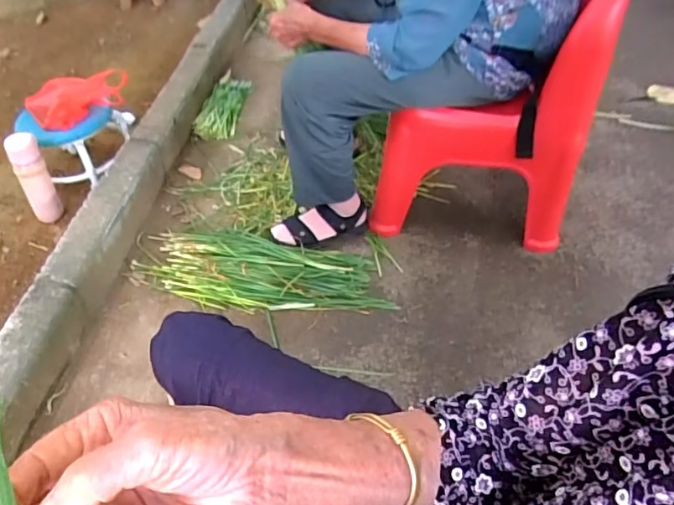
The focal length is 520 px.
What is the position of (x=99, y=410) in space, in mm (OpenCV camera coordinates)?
(-105, 70, 216)

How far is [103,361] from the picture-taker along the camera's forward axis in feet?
3.33

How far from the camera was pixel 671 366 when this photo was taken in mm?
238

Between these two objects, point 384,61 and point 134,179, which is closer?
point 384,61

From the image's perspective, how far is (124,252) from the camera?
48.74 inches

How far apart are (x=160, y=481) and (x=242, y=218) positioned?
1.23 metres

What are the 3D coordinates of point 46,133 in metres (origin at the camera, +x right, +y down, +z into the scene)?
(-0.768, -0.316, 1.302)

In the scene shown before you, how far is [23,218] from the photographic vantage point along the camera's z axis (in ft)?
4.46

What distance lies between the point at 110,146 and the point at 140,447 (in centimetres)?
172.3

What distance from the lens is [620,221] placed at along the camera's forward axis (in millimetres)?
1377

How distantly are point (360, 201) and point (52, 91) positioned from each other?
912 millimetres

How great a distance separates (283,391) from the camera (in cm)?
48.2

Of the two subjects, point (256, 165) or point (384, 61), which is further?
point (256, 165)

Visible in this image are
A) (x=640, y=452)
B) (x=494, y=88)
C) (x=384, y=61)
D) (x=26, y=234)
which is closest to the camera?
(x=640, y=452)

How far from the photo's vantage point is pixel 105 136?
1.67 metres

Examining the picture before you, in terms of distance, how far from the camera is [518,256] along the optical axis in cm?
128.4

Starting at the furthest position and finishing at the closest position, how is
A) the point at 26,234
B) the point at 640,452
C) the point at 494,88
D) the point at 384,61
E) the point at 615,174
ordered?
the point at 615,174 → the point at 26,234 → the point at 494,88 → the point at 384,61 → the point at 640,452

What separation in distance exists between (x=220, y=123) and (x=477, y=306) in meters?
1.10

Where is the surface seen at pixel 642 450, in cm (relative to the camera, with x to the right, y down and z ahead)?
(12.8, 8.5, 24.1)

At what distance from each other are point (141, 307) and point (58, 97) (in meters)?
0.65

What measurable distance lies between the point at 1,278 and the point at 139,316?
0.38m

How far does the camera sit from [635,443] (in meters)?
0.24

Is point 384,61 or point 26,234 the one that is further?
point 26,234
